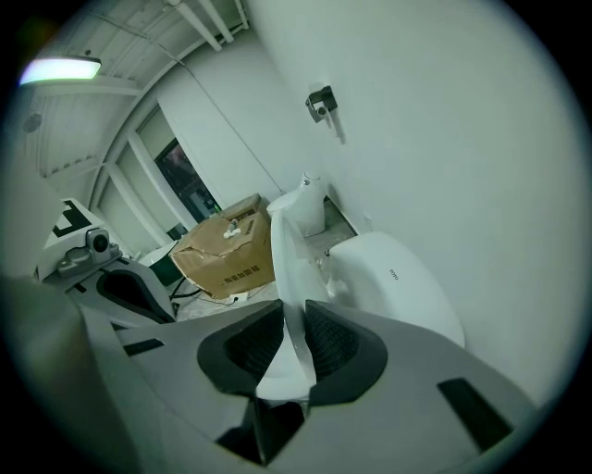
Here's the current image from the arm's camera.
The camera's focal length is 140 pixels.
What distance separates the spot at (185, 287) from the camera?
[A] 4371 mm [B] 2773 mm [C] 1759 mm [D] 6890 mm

C

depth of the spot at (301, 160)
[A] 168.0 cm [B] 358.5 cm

A

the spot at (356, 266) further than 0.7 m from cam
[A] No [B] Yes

A

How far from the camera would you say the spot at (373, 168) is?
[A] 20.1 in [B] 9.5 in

A

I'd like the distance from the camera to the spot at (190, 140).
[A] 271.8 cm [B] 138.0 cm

B

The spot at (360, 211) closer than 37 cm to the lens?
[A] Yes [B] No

B

